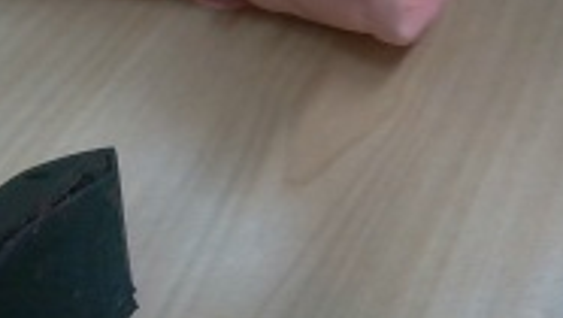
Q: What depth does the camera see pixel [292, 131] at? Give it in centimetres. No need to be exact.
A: That's 15 cm.
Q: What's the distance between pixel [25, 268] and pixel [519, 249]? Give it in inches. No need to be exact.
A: I'd say 4 in.
